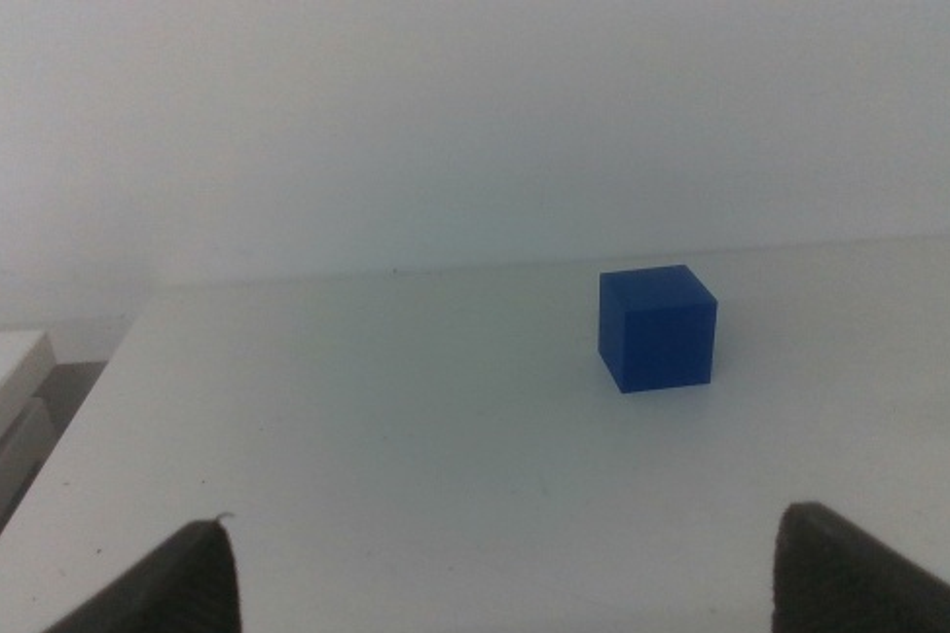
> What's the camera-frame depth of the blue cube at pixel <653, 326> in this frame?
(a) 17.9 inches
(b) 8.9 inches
(a) 17.9 inches
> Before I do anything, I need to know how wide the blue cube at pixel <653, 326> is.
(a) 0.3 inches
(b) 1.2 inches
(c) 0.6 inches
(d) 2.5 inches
(d) 2.5 inches
